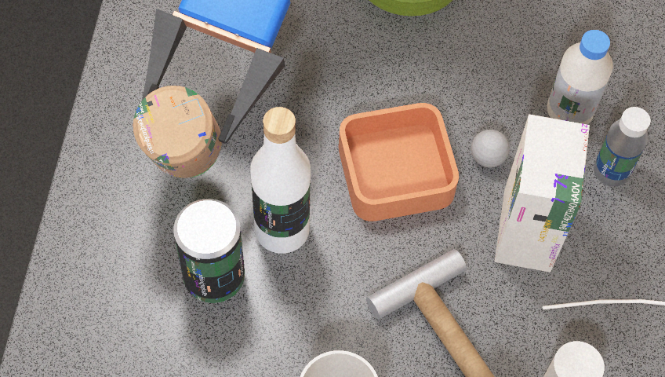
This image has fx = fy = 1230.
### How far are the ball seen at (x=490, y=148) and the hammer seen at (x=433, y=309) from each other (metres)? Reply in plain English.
Estimated: 0.20 m.

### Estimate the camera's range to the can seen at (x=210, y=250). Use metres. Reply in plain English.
It's roughly 1.21 m from the lens.

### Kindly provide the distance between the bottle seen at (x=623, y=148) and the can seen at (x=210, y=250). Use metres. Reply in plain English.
It's about 0.46 m.

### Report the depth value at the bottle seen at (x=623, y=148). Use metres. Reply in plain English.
Estimated at 1.32 m.

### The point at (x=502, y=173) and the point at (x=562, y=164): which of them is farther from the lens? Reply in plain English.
That would be the point at (x=502, y=173).

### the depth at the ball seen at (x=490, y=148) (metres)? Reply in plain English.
Around 1.36 m.

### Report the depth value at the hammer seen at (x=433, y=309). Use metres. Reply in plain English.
That's 1.29 m.

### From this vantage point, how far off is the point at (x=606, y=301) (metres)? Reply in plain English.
Depth: 1.32 m.

